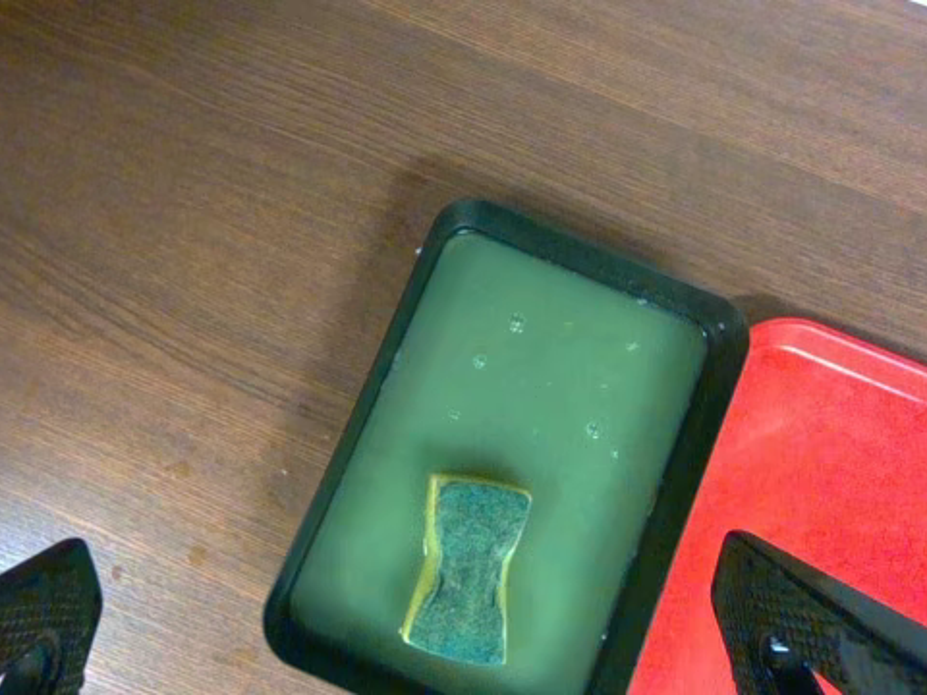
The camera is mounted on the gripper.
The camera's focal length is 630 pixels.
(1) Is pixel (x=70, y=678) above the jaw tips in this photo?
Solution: no
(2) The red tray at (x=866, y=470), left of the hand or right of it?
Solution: right
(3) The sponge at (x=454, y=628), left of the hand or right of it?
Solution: right
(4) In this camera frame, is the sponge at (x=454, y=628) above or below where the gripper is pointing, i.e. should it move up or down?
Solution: down
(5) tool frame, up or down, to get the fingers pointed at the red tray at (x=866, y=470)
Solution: down
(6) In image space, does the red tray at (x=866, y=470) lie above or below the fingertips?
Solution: above
